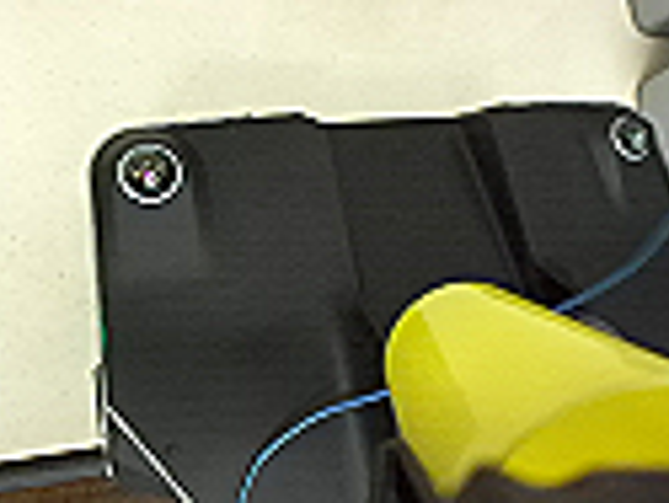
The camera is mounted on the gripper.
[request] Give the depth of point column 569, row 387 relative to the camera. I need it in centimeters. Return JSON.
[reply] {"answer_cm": 14.9}
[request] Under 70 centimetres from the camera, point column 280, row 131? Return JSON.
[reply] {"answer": true}
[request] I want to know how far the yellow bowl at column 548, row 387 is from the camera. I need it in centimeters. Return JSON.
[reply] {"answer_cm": 15.4}
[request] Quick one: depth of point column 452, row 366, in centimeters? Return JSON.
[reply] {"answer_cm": 18.3}
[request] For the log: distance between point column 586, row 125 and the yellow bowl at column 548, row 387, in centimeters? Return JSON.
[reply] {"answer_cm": 51.1}
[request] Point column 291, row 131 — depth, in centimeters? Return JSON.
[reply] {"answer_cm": 47.2}
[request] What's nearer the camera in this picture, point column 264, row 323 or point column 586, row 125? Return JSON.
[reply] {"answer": "point column 264, row 323"}
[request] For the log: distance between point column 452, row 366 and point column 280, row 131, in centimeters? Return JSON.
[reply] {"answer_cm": 34.2}
